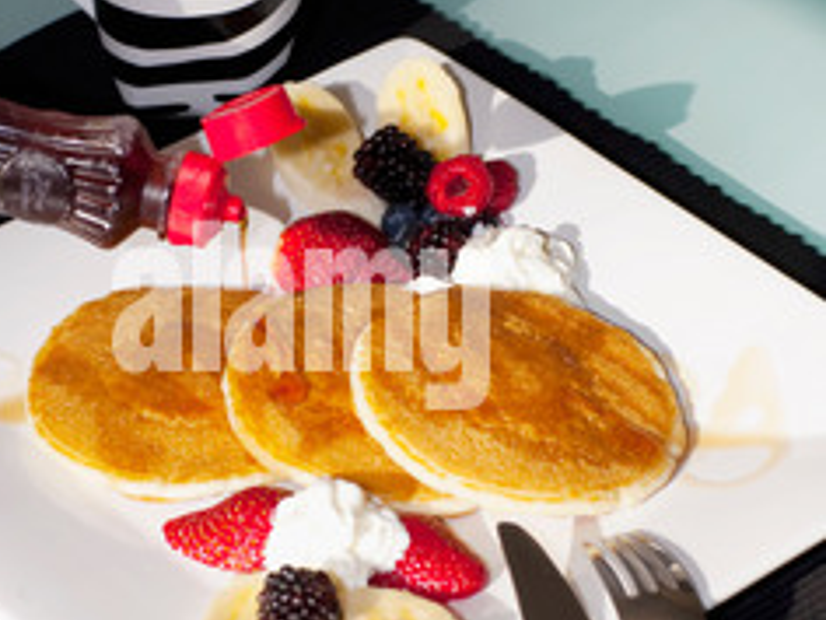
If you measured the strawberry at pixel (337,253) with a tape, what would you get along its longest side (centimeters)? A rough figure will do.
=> 4 cm
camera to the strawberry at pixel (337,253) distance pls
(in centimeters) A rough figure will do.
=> 112 cm
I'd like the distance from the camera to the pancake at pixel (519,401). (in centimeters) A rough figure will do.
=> 105 cm
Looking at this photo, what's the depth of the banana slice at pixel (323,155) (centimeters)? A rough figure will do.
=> 117 cm
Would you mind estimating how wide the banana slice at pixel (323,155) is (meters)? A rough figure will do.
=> 0.03 m
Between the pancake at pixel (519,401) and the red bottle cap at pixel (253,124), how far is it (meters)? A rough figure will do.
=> 0.14 m
